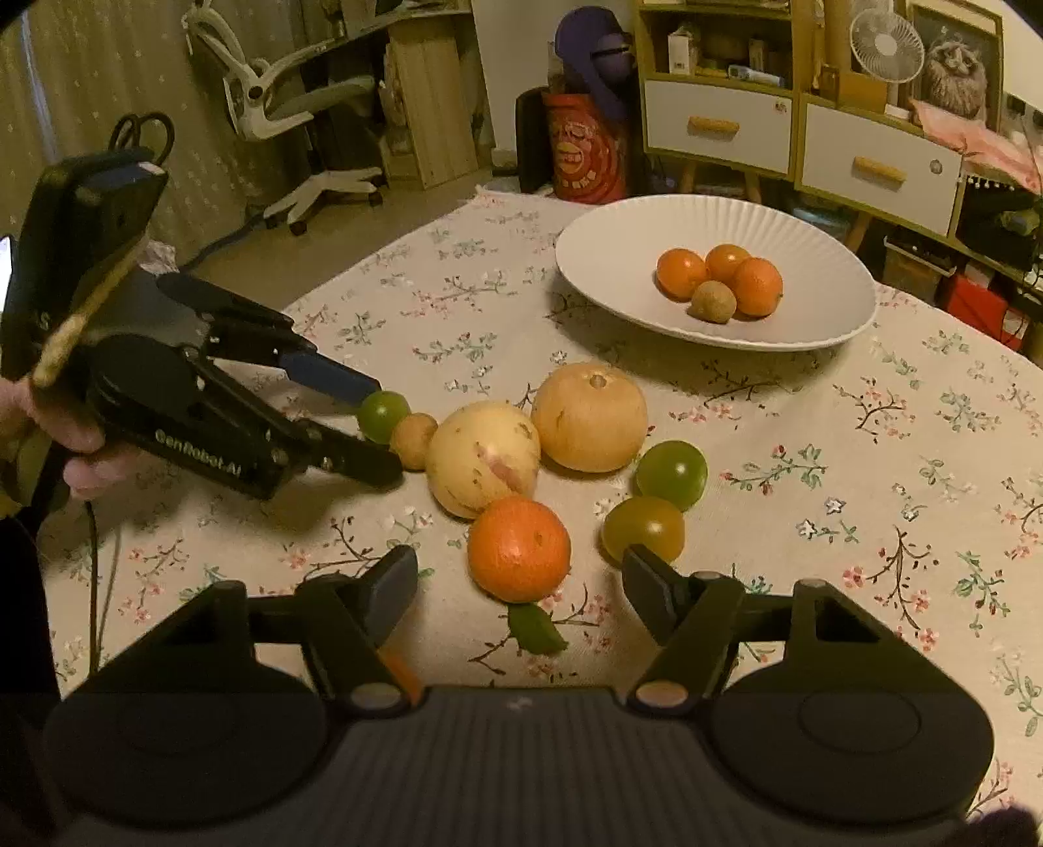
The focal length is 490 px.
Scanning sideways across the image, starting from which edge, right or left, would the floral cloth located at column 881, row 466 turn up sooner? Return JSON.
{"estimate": "right"}

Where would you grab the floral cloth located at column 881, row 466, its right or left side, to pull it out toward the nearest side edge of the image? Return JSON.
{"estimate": "right"}

